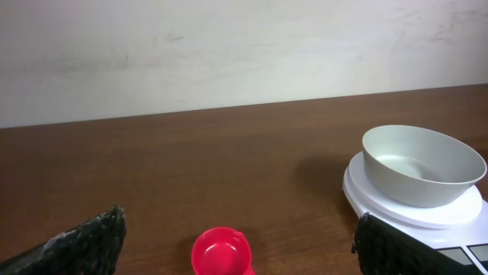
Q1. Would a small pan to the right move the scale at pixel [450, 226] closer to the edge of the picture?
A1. No

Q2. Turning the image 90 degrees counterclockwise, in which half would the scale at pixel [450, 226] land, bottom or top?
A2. Top

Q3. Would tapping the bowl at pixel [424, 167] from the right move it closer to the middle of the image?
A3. Yes

